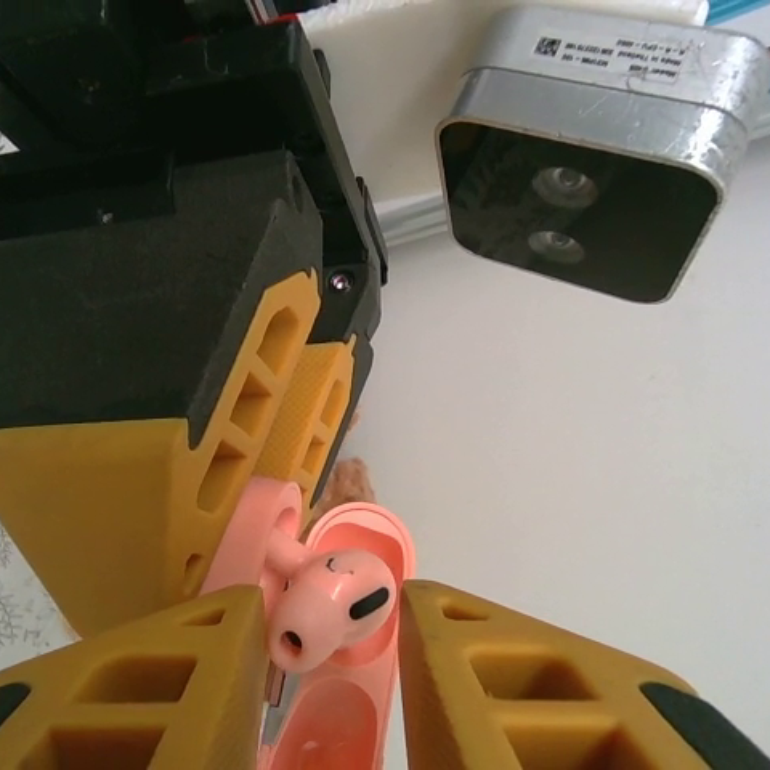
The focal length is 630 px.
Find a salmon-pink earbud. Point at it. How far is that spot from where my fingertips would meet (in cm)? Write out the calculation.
Where the fingertips would meet: at (331, 614), depth ~ 9.4 cm
Salmon-pink earbud: at (337, 600), depth ~ 9.7 cm
Ahead = object depth - fingertip depth = 9.7 - 9.4 = 0.3 cm
Right of the fingertips ~ 0.1 cm
Down from the fingertips ~ -0.1 cm
Distance = sqrt(ahead**2 + right**2 + down**2) = sqrt(0.3**2 + 0.1**2 + (-0.1)**2) = 0.3 cm
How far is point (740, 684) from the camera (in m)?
0.536
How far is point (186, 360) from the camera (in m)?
0.086
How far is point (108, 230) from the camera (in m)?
0.096
